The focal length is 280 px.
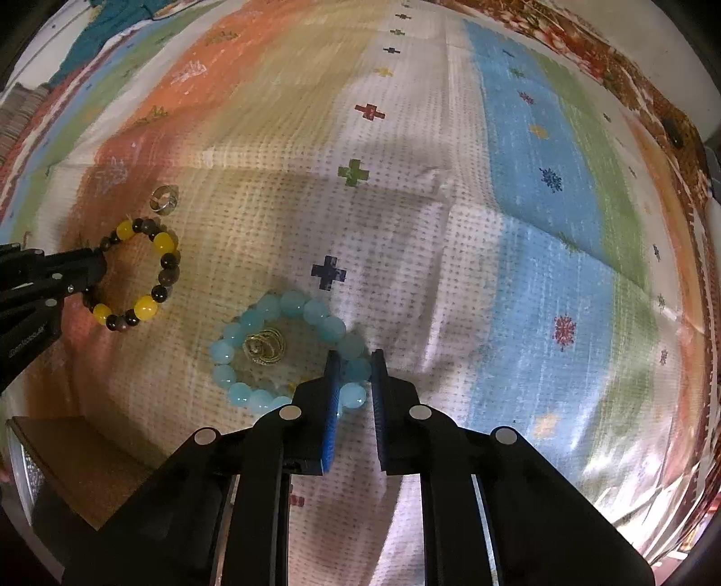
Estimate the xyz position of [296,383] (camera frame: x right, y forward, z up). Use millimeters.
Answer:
(-28, 119, -40)

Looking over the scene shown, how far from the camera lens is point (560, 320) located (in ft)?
0.438

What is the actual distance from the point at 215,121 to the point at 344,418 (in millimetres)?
202

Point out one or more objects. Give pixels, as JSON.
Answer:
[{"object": "light blue bead bracelet", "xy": [288, 356]}]

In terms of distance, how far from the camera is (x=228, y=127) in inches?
5.73

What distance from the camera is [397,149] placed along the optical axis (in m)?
0.145

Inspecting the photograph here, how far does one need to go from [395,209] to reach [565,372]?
138 mm

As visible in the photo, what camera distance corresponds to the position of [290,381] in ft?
0.390

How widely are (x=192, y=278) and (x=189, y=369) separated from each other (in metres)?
0.047

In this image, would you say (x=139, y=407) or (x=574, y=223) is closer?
(x=139, y=407)

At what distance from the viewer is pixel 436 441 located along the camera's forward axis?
65 millimetres

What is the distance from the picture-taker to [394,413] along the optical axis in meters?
0.082

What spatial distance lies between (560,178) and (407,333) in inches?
6.99

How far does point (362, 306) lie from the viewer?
127 mm

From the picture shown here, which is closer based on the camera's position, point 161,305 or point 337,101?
point 161,305

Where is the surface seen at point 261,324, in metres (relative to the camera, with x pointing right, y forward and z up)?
(-0.045, 0.123, -0.014)

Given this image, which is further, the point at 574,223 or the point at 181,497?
the point at 574,223

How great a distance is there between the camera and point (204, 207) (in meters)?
0.134
